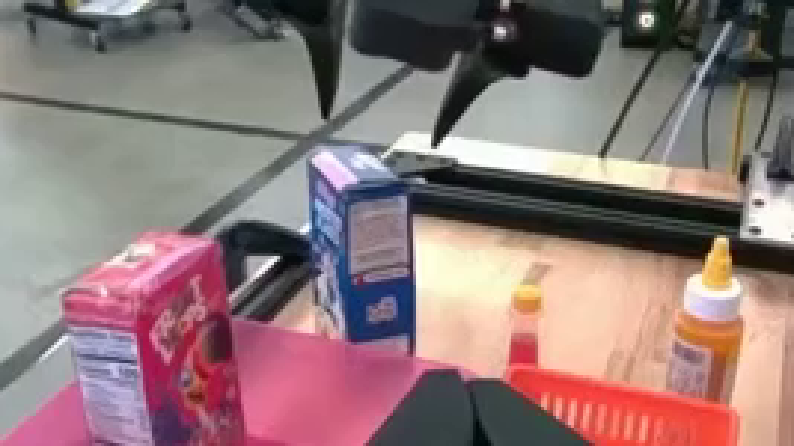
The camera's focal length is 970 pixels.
Find which of the red cereal carton near (x=147, y=307) and the blue carton near (x=358, y=194) lies farther from the camera. The blue carton.
